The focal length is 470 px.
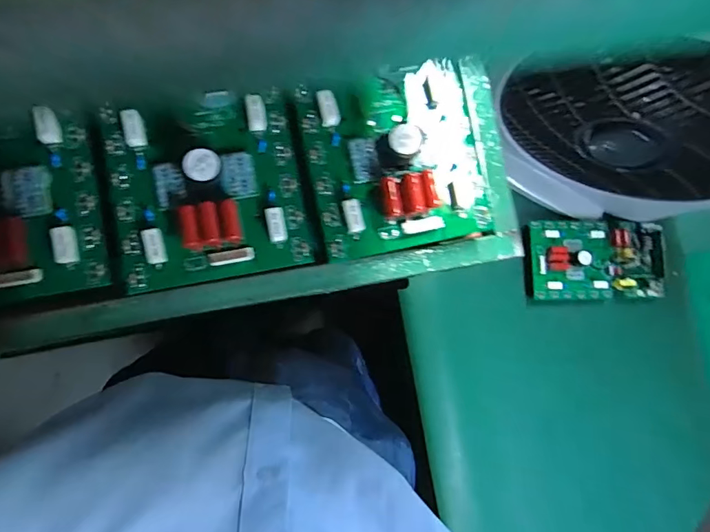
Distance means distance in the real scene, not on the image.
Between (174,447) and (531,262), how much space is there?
2.025ft

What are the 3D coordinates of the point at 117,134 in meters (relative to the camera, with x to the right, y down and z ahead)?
(-0.160, -0.088, 0.304)

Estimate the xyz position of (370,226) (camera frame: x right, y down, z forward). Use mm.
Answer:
(10, -28, 336)

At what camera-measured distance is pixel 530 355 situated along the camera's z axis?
805 mm

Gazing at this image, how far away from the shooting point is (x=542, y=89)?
0.589 meters

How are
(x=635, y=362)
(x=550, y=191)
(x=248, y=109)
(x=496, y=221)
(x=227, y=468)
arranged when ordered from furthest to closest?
(x=550, y=191) → (x=635, y=362) → (x=496, y=221) → (x=248, y=109) → (x=227, y=468)

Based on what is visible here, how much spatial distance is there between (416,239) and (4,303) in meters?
0.281

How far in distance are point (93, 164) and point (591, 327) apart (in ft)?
2.505

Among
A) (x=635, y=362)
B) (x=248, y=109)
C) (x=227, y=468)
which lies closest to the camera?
(x=227, y=468)

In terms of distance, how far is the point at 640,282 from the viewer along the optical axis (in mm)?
784

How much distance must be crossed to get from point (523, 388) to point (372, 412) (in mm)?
382

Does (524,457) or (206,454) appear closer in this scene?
(206,454)

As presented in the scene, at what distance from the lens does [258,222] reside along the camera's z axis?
0.322m

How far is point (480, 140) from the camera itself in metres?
0.379

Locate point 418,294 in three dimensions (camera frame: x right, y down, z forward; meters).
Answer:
(0.095, 0.044, 0.729)

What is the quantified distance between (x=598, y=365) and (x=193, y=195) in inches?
28.22

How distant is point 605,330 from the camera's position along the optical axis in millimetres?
784

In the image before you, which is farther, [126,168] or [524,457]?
[524,457]

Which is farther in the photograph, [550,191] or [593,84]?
[550,191]

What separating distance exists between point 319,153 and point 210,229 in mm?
96

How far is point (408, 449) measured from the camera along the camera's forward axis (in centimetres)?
54.4

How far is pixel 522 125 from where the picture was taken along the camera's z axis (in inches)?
26.41

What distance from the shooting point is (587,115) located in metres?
0.577
